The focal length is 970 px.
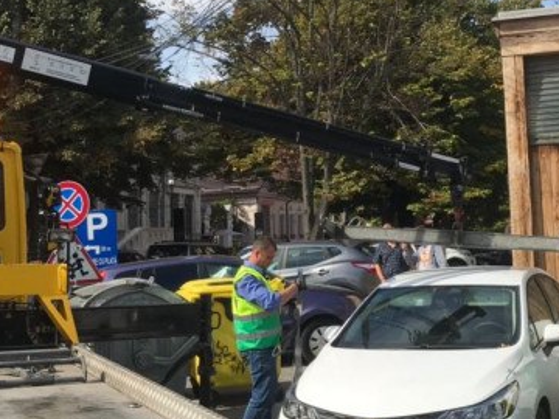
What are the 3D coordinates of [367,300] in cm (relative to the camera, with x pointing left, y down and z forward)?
(-71, 73, 784)

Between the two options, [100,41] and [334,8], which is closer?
[334,8]

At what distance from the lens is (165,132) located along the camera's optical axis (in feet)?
98.4

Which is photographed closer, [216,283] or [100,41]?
[216,283]

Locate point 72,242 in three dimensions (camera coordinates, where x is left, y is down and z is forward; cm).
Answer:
(251, 40, 1200)

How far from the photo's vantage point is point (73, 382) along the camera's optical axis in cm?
558

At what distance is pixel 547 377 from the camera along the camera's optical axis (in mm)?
6741

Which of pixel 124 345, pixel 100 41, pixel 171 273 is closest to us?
pixel 124 345

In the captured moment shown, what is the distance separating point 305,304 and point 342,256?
14.0 ft

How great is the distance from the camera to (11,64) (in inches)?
335

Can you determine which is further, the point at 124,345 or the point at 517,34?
the point at 517,34

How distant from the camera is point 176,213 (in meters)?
53.1

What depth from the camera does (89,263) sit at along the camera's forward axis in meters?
12.4

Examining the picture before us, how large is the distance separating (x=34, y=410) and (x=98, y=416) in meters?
0.33

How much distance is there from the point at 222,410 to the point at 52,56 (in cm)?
379

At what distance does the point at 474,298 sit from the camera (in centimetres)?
744

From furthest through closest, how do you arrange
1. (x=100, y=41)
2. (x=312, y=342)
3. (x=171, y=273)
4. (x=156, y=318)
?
(x=100, y=41) → (x=171, y=273) → (x=312, y=342) → (x=156, y=318)

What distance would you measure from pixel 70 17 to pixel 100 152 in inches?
156

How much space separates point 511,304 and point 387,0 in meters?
18.1

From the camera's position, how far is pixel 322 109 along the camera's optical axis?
24416 millimetres

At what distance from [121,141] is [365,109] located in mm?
7728

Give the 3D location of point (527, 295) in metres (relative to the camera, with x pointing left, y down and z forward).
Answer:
(-1.89, 0.66, 7.33)

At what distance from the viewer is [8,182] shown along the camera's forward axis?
7528mm
